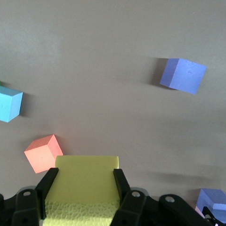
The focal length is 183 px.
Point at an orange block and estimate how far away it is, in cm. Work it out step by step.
Pixel: (42, 153)
Opposite edges: (28, 161), (59, 146)
Span in the image = sqrt((59 - 28)^2 + (161 - 146)^2) = 34 px
True span: about 8.0 cm
Depth = focal length * true span / span in the image = 183 * 8.0 / 34 = 43.1 cm
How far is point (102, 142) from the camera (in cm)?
47.6
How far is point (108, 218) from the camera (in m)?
0.124
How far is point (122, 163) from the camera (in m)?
0.495
